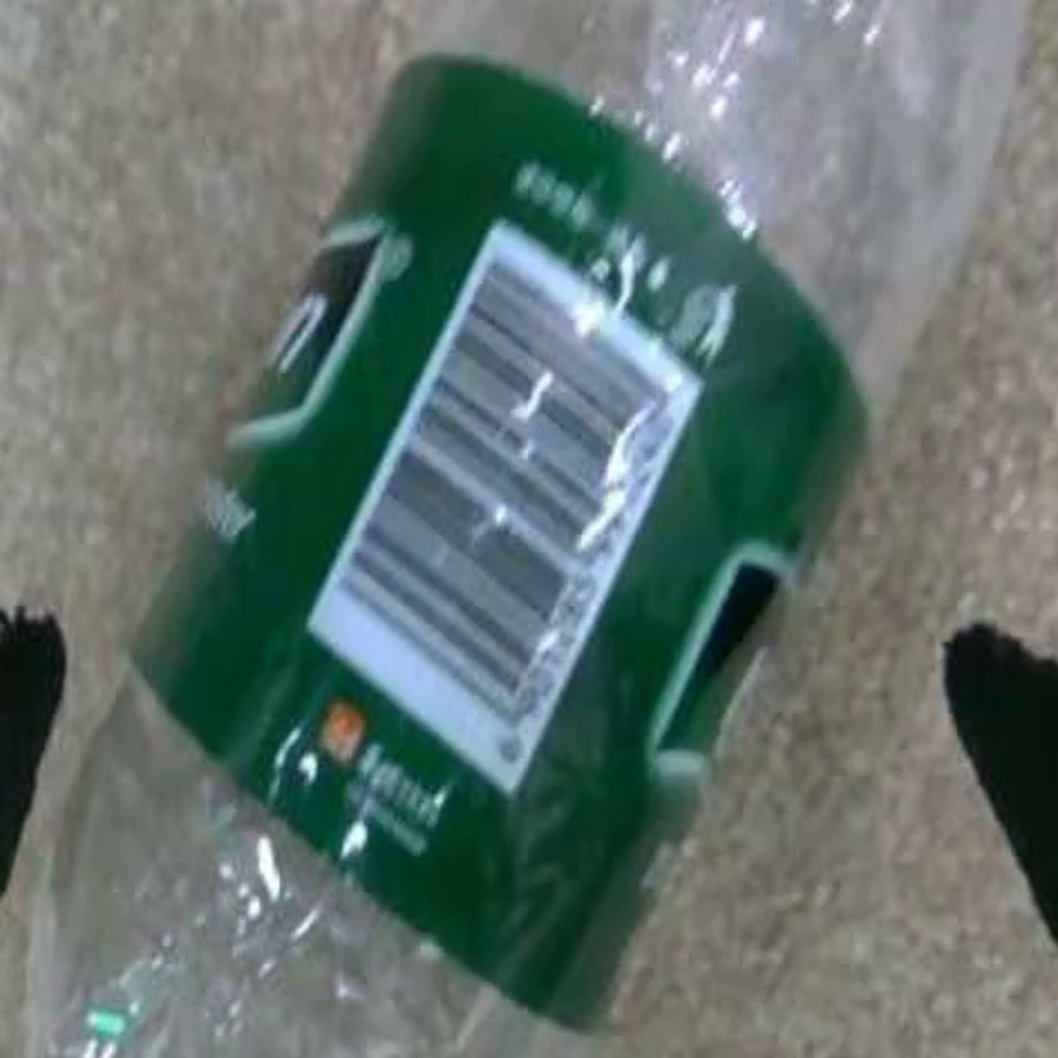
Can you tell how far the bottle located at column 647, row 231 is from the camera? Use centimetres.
9.5 centimetres
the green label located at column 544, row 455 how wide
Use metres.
0.051 metres
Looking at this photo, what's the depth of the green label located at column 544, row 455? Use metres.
0.095 metres
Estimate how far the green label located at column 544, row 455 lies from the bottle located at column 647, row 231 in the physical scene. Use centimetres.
1.7 centimetres
